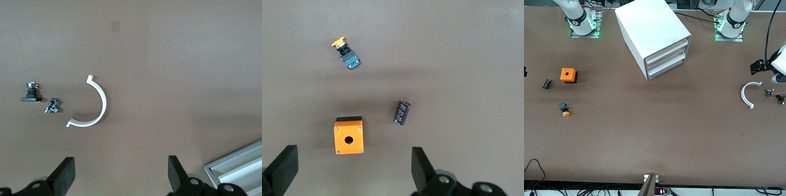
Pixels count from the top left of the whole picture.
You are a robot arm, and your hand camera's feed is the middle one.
Looking through the wrist camera, the vertical separation between the gripper's forward line and the orange-capped button at x=346, y=54 is 8.7 centimetres up.
The approach depth from the fingertips to the orange-capped button at x=346, y=54 is about 33.5 centimetres.
Laterally, the orange-capped button at x=346, y=54 lies away from the gripper tips by 4.4 centimetres left.
Laterally, the orange box at x=348, y=136 lies away from the gripper tips by 4.2 centimetres left.
